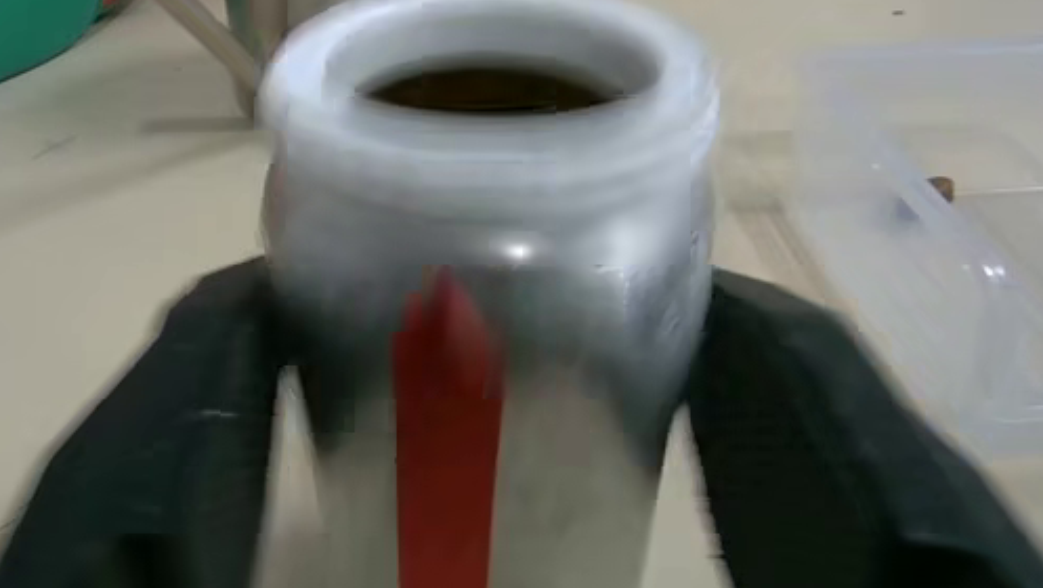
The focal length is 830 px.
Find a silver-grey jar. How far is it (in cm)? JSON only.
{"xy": [494, 278], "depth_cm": 6.9}
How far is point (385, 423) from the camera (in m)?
0.078
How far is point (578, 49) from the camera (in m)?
0.089
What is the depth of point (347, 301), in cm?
7.4
